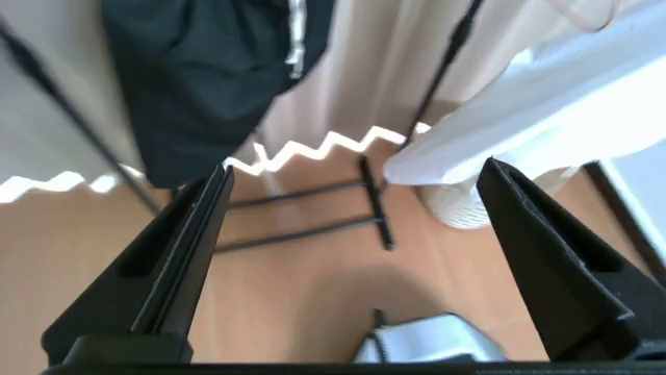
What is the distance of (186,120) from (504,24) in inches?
39.70

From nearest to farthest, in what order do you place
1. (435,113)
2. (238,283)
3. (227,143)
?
(227,143)
(238,283)
(435,113)

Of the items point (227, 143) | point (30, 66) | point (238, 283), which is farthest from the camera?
point (238, 283)

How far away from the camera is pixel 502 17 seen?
1023mm

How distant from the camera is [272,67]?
0.556 meters

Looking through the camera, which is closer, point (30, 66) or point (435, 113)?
point (30, 66)

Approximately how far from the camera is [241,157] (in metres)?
1.334

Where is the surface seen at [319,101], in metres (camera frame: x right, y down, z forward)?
(-0.034, -0.280, 1.137)

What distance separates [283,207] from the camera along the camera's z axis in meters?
1.349

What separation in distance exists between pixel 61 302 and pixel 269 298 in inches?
26.17

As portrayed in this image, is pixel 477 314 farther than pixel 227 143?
Yes

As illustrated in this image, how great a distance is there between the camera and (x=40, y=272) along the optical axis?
1134 millimetres

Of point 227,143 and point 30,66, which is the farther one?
point 227,143

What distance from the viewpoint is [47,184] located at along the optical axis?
1.266 m

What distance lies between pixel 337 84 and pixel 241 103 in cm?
67.3

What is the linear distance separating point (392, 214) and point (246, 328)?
69.3 centimetres

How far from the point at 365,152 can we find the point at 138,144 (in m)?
1.079

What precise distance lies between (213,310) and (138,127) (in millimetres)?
858

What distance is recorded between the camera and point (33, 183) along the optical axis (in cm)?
124.4

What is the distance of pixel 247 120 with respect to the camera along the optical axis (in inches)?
23.74

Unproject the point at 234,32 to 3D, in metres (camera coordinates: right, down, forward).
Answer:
(-0.125, -0.201, 0.448)

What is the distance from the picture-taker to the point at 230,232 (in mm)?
1286

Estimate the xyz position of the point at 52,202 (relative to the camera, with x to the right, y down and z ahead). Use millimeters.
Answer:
(-1031, 64, 1260)
